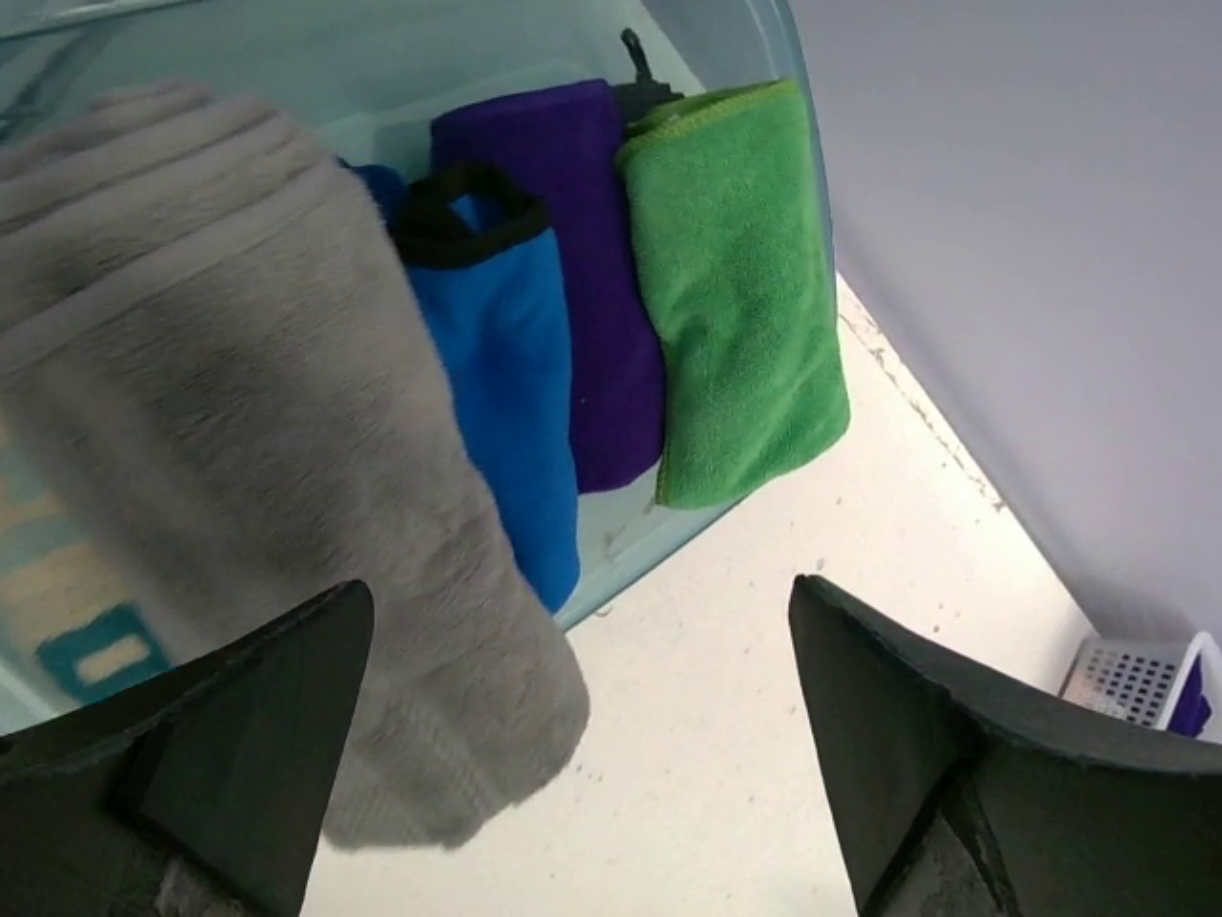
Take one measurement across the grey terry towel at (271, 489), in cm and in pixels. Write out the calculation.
Actual span ≈ 18.9 cm
Endpoints: (93, 107), (437, 843)
Apparent span = √((437 − 93)² + (843 − 107)²) = 812 px
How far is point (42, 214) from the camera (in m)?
0.129
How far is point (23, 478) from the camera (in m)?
0.185
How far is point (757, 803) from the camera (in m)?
0.517
